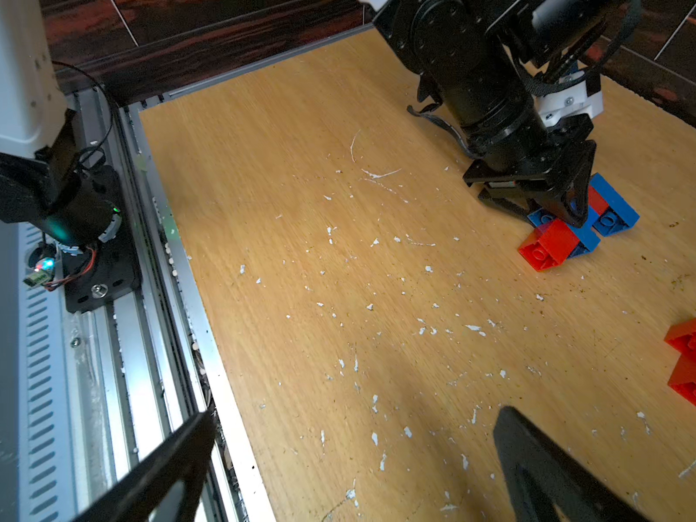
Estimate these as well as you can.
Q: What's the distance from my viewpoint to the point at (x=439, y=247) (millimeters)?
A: I'd say 341 mm.
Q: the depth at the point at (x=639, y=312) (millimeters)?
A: 299 mm or so.
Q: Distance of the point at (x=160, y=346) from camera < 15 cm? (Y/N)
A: N
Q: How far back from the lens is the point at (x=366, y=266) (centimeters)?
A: Roughly 33.3 cm from the viewpoint.
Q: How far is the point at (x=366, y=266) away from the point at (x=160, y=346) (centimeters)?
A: Approximately 22.9 cm.
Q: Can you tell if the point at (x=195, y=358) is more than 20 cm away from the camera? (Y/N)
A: Y
